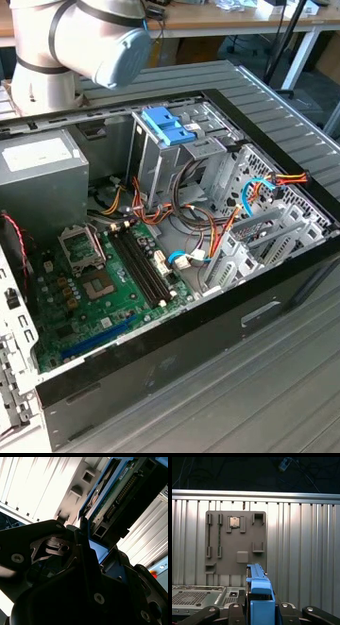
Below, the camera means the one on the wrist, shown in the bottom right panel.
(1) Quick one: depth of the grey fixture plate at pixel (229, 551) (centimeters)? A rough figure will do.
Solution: Estimated at 47 centimeters.
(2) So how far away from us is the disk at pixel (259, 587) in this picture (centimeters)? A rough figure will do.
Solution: Its depth is about 11 centimeters.
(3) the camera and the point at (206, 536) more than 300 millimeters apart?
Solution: Yes
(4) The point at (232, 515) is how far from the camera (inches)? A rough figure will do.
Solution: Roughly 18 inches.
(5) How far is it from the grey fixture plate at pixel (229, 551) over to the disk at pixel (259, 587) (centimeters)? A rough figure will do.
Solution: ~37 centimeters
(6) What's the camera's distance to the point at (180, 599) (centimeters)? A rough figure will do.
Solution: Looks like 33 centimeters.
